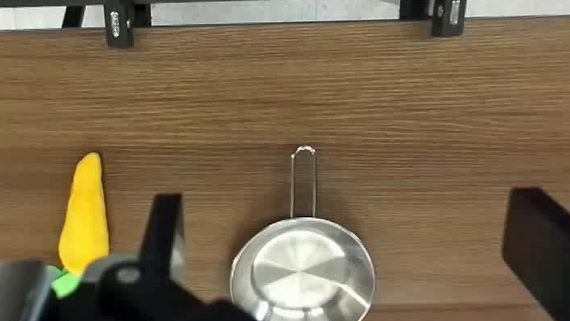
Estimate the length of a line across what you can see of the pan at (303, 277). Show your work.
Actual span ≈ 11.6 cm
Opposite edges: (267, 225), (375, 285)
Apparent span = sqrt((375 - 267)^2 + (285 - 225)^2) = 124 px
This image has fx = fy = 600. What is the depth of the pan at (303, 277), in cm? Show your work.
Depth = focal length * actual span / apparent span = 600 * 11.6 / 124 = 56.1 cm
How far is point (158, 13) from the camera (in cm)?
93.1
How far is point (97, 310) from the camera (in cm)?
11.1
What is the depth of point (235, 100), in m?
0.53
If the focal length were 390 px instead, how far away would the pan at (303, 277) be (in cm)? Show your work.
Depth = focal length * actual span / apparent span = 390 * 11.6 / 124 = 36.5 cm
